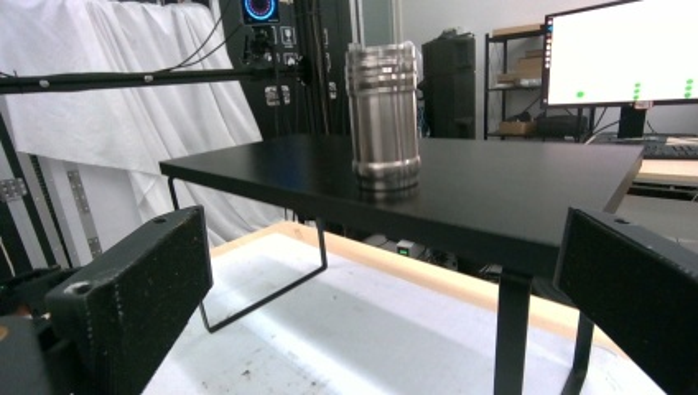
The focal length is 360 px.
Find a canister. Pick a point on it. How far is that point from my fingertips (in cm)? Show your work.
Where the fingertips would meet: at (377, 217), depth ≈ 11.2 cm
Canister: at (382, 120), depth ≈ 19.8 cm
Forward = object depth - fingertip depth = 19.8 - 11.2 = 8.6 cm
Right of the fingertips ≈ 1.0 cm
Down from the fingertips ≈ -4.8 cm
Straight-line distance = √(forward² + right² + down²) = √(8.6² + 1.0² + (-4.8)²) = 9.9 cm
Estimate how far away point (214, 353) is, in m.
0.409
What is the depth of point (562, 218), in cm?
14.9
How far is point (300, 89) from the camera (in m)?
2.143
